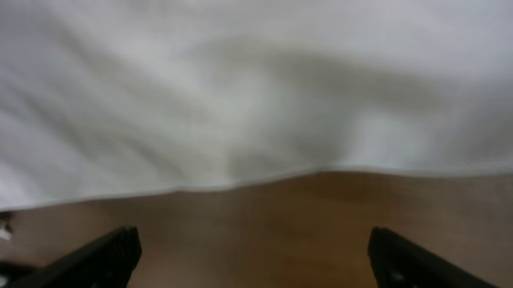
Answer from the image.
Q1. The white cloth seen at [170, 95] — how much sideways and how much up or down to line up? Answer in centimetres. Round it.
A1. 4 to the left, 4 up

Q2. find the forward offset of the white cloth seen at [170, 95] from the fingertips along the approach axis
Answer in centimetres. Round it. Number only.
A2. 5

